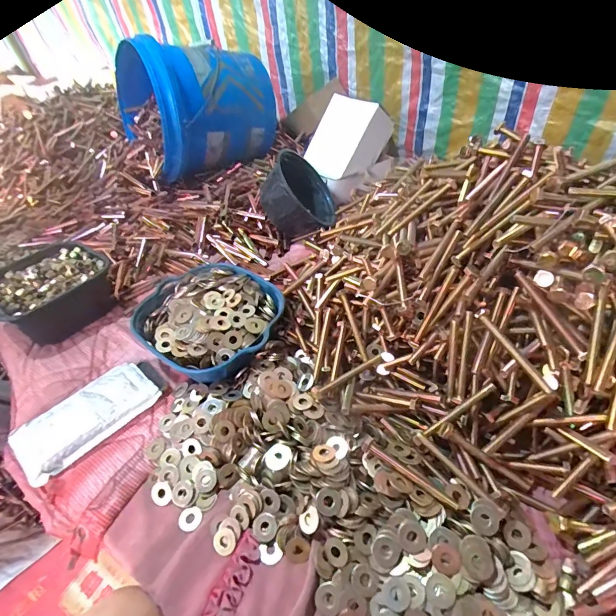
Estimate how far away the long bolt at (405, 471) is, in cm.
39.0
